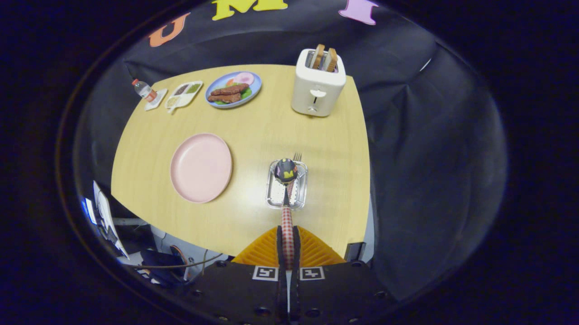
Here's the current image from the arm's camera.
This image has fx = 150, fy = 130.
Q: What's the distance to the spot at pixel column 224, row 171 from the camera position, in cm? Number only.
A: 34.4
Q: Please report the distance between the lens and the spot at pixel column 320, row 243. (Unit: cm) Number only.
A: 10.2
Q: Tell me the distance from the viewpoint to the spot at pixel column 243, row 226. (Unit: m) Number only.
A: 0.312
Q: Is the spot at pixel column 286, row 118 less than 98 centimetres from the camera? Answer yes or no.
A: Yes.
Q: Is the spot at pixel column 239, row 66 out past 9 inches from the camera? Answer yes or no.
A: Yes.
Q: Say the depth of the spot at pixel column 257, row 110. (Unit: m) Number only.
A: 0.415
